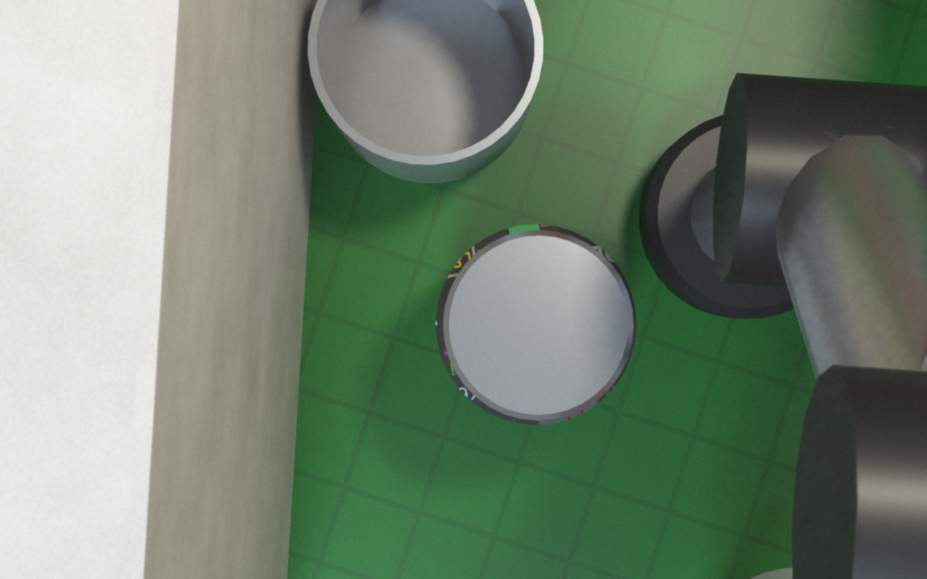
Q: How far off is the jar at 536,324 from whoever took this picture?
[1] 1.20 metres
[2] 1.72 metres
[3] 0.59 metres
[4] 0.84 metres
A: 3
Q: Do you think the surface at 54,563 or the surface at 283,370 is closer to the camera?
[1] the surface at 54,563
[2] the surface at 283,370
A: 1
Q: Can you tell how far the surface at 607,573 is from the camera?
[1] 0.24 metres
[2] 0.40 metres
[3] 0.69 metres
[4] 1.19 metres
A: 3
Q: Length of the straight line joining the surface at 782,571 and the surface at 607,573?
[1] 0.02 metres
[2] 0.04 metres
[3] 0.07 metres
[4] 0.13 metres
A: 3
Q: Which is closest to the camera between the surface at 782,571 and the surface at 285,150?
[1] the surface at 782,571
[2] the surface at 285,150
A: 2
Q: Next, the distance between the jar at 536,324 and the surface at 283,370.
[1] 0.17 metres
[2] 0.03 metres
[3] 0.06 metres
[4] 0.10 metres
A: 4
Q: More than 0.42 metres between the camera and the surface at 778,53?
[1] Yes
[2] No
A: 1
Q: From the camera, how far is the surface at 462,213?
[1] 0.20 metres
[2] 0.69 metres
[3] 0.11 metres
[4] 0.37 metres
A: 2
